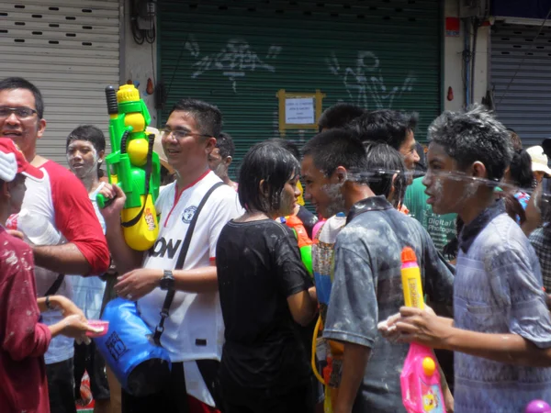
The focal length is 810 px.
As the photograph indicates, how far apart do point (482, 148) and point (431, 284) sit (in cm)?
85

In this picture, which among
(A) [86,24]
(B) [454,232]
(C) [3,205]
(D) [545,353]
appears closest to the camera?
(D) [545,353]

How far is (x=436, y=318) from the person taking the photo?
257cm

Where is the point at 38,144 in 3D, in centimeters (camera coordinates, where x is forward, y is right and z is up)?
(901, -264, 69)

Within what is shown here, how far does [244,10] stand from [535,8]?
432 centimetres

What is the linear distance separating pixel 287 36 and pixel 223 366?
7295 mm

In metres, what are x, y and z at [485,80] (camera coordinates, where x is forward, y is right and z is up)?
(11.46, 2.97, 1.79)

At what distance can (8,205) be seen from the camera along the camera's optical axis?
314 centimetres

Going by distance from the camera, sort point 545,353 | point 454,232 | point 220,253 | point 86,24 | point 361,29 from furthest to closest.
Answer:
point 361,29 → point 86,24 → point 454,232 → point 220,253 → point 545,353

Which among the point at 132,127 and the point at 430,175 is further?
the point at 132,127

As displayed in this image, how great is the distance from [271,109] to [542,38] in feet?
14.7

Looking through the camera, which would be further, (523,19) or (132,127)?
(523,19)

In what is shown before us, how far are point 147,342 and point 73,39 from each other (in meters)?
5.93

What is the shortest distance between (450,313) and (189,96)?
657 centimetres

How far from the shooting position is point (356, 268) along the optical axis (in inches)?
121

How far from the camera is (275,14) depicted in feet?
33.7

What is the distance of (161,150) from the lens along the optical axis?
6.82m

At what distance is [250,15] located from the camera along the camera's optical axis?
10117mm

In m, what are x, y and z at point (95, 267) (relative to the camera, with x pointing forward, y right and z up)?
(3.93, -0.87, -0.30)

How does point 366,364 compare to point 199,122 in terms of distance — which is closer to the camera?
point 366,364

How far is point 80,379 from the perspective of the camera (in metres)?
6.44

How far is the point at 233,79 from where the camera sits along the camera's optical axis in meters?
10.1

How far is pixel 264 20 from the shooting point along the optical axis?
33.5 feet
